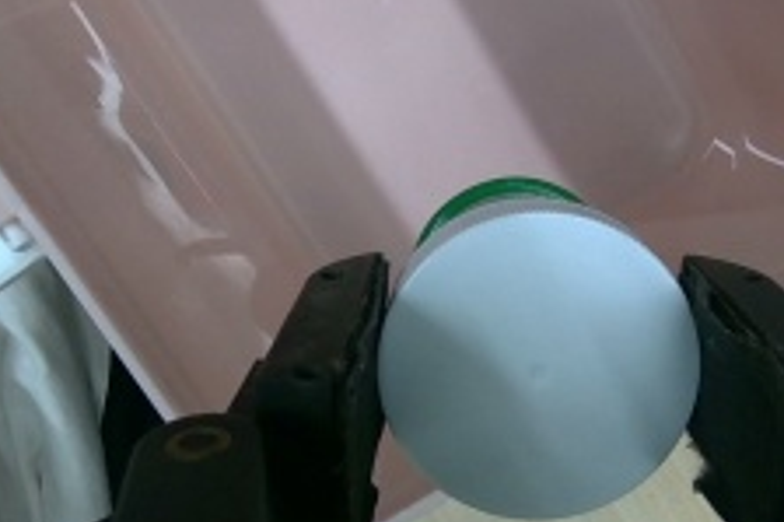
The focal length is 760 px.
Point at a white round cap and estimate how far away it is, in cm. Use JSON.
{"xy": [540, 334], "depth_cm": 8.9}
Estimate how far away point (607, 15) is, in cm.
25.5
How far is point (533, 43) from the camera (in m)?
0.257
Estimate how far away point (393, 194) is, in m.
0.267
